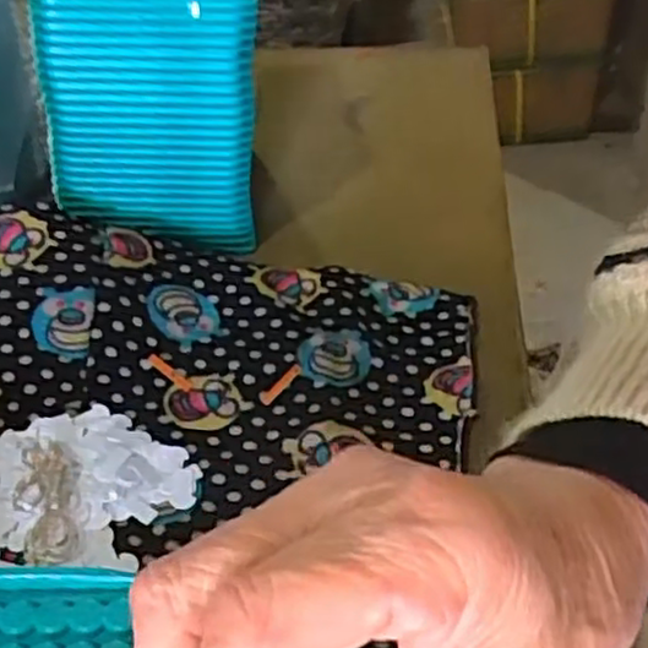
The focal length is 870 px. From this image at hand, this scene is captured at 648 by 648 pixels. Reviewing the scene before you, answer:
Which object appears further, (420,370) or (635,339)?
(420,370)

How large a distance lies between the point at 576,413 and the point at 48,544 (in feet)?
0.610

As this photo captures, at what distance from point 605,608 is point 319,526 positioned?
6.9 cm

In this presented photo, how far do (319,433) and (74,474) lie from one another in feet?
0.315

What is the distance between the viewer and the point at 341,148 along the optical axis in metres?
0.518

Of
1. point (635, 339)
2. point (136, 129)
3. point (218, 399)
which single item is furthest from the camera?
point (136, 129)

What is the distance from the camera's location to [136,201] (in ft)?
1.389

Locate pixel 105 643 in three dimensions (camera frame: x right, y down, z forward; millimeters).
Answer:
(-70, 103, 277)

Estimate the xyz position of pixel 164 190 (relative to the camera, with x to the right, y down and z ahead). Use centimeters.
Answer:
(-7.9, -6.6, 42.4)

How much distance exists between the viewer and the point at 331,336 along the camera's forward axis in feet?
1.235

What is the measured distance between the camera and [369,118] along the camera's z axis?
54.4 centimetres

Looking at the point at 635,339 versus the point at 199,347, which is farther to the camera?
the point at 199,347

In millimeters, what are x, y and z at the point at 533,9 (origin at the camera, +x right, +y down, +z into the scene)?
(427, -645, 1808)

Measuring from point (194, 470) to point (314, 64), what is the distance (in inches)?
14.57

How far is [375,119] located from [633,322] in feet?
0.959

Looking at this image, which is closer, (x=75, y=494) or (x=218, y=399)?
(x=75, y=494)

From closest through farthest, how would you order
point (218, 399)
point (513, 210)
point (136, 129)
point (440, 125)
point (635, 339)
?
1. point (635, 339)
2. point (218, 399)
3. point (136, 129)
4. point (440, 125)
5. point (513, 210)

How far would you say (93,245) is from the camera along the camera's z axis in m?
0.387

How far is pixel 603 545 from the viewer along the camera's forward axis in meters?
0.204

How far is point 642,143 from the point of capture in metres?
1.796

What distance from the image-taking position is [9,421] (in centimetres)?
34.9

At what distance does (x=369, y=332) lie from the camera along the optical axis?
1.261 feet

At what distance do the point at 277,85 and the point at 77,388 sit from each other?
1.038ft
